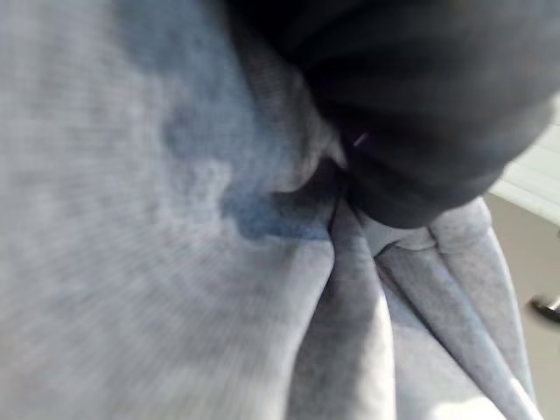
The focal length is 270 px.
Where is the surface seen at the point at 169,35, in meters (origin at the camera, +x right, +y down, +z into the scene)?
(-0.020, -0.033, 0.048)

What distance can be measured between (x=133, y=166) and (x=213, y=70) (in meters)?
0.026

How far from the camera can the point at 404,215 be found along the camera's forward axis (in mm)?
73

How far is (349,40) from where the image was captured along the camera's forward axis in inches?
1.99

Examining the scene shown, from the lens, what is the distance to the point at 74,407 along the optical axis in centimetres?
4.0

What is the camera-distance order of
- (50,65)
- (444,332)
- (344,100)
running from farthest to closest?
(444,332), (344,100), (50,65)

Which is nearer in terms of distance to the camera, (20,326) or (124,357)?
(20,326)

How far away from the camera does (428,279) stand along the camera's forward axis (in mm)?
97

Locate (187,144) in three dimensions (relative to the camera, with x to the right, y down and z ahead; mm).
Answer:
(-21, -17, 58)

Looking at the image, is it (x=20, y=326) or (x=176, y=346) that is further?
(x=176, y=346)

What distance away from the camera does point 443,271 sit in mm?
96

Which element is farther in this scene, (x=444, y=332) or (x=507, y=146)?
(x=444, y=332)

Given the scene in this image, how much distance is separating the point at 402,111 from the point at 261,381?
0.071 metres

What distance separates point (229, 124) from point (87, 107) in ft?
0.090

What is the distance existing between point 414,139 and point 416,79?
13 millimetres

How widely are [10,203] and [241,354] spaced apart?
5.8cm

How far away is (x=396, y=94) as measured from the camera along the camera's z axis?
0.053m

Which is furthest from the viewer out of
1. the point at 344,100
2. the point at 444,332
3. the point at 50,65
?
the point at 444,332

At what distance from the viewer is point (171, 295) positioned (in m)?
0.076

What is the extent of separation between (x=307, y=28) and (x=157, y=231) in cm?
4.9

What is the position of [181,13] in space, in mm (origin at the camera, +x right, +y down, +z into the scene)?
(-18, -37, 48)

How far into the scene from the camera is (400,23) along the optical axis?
44 millimetres

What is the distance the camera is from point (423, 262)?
0.098m
